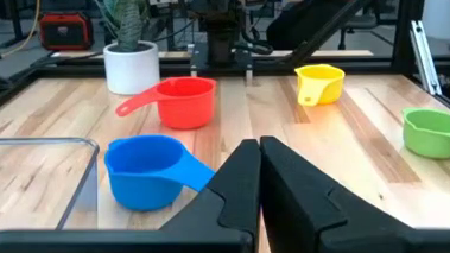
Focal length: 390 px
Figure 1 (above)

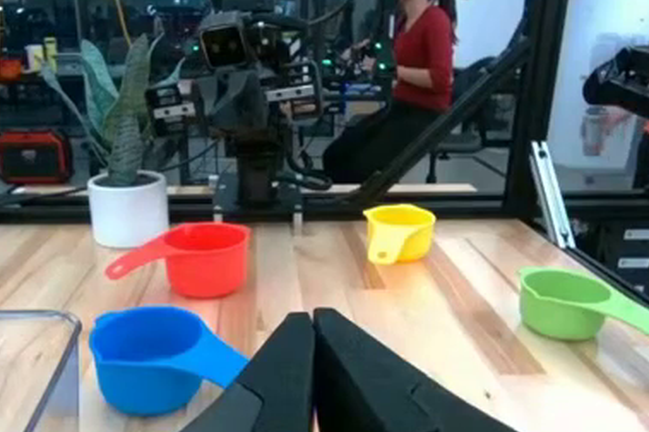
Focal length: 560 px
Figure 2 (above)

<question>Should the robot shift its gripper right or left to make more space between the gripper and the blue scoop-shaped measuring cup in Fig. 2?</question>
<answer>right</answer>
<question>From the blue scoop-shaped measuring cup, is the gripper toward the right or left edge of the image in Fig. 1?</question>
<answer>right</answer>
